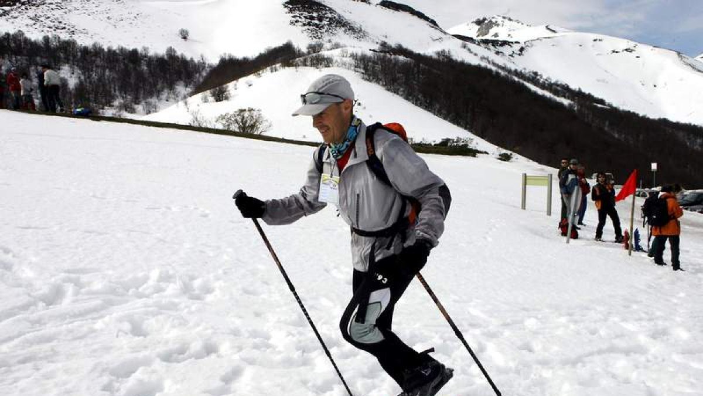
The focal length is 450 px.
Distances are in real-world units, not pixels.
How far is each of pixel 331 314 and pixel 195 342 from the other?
1.56 metres

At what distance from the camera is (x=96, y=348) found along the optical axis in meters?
3.58

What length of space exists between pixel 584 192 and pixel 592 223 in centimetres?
311

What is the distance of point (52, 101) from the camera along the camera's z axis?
21.4 meters

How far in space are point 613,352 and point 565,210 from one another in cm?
809

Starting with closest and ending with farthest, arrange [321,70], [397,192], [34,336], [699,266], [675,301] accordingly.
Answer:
[397,192] → [34,336] → [675,301] → [699,266] → [321,70]

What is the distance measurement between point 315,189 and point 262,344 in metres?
1.74

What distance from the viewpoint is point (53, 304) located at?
13.6ft

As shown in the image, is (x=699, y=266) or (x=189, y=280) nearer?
(x=189, y=280)

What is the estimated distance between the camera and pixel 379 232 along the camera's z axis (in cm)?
270

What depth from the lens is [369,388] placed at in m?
3.56

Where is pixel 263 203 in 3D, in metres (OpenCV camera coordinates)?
(-0.63, 0.04, 3.20)

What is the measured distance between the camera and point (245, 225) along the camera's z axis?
327 inches

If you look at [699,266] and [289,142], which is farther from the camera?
[289,142]

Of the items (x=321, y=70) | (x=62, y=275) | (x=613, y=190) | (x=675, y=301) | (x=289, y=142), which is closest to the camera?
(x=62, y=275)

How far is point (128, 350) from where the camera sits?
361 cm

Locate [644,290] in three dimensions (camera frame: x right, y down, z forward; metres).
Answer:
(4.75, 1.50, 7.28)

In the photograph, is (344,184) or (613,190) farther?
(613,190)

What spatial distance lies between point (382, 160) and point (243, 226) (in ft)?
20.1

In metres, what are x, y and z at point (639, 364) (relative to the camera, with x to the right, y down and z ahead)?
(2.83, 1.63, 4.40)

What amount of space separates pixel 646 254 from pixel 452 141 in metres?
34.3

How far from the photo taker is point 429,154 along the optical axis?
2922 centimetres

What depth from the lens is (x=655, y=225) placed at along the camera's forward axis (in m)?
9.23
